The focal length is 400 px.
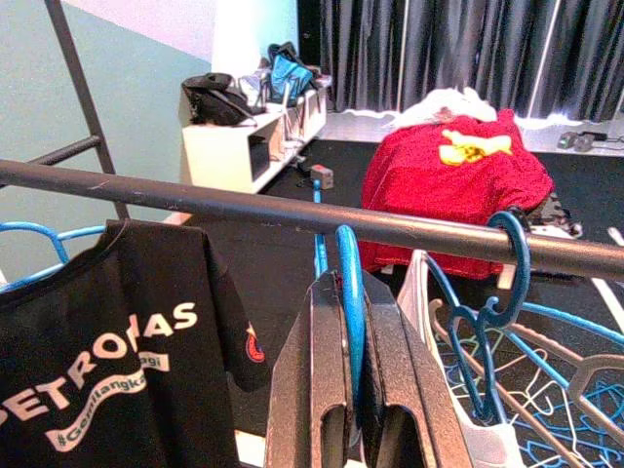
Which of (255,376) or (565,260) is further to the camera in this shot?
(255,376)

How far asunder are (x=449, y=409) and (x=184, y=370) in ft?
1.409

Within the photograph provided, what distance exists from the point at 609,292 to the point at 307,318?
1.823 meters

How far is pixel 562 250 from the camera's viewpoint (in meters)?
0.160

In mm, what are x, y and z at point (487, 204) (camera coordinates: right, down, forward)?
(546, -72, 1214)

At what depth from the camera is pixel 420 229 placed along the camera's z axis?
0.179 metres

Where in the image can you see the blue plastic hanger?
(350,292)

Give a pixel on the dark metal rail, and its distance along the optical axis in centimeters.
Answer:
(244,207), 20.9 centimeters

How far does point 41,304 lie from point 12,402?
3.58 inches

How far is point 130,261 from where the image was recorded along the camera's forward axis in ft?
1.262

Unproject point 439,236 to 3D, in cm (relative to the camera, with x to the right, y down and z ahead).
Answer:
(5.8, 0.4, 17.6)

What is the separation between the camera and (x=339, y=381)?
0.067 meters

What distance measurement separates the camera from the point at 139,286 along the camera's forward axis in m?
0.393

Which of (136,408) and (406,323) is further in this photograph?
(136,408)

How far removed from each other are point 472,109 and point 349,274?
1747 mm

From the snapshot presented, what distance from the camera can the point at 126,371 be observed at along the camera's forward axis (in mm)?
397

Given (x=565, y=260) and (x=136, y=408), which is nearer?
(x=565, y=260)

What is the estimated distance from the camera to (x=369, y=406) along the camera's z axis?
69 mm

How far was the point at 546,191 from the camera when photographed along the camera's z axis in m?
1.204
